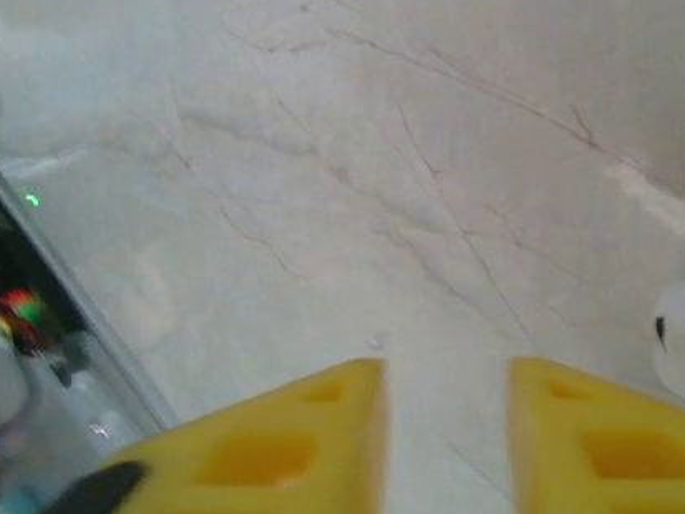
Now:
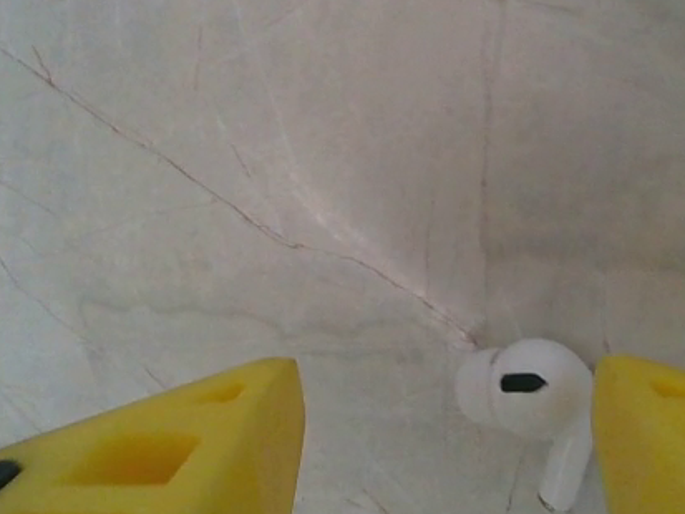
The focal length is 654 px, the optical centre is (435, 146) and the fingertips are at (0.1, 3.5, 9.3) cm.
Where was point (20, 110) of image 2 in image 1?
[551, 174]
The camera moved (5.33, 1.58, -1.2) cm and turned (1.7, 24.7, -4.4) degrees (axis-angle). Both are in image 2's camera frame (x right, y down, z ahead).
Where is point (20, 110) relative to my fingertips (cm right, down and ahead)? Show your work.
Match in image 1: (551, 174)
Lens distortion: small
Corrected for the turn = (551, 174) rotated by (-1.7, -24.7, 4.4) degrees = (261, 192)
Parallax in x = 261 - 20 = 241 px
Pixels from centre = 261 - 435 = -174 px
Depth = (focal length · move right - pixels from centre · move ahead) / parallax = (654 · 5.33 - (-174) · (-1.2)) / 241 = (3485.82 - 208.8) / 241 = 3277.02 / 241 = 13.6 cm
Right of the camera = (x - centre x) · depth / focal length = (20 - 435) · 13.6 / 654 = -8.6 cm
Down from the camera = (y - centre y) · depth / focal length = (110 - 146) · 13.6 / 654 = -0.7 cm
Offset = (right, down, depth) - fingertips = (-8.6, -0.7, 13.6) - (0.1, 3.5, 9.3) = (-8.7, -4.2, 4.3) cm
Is that point where the fingertips would close? no
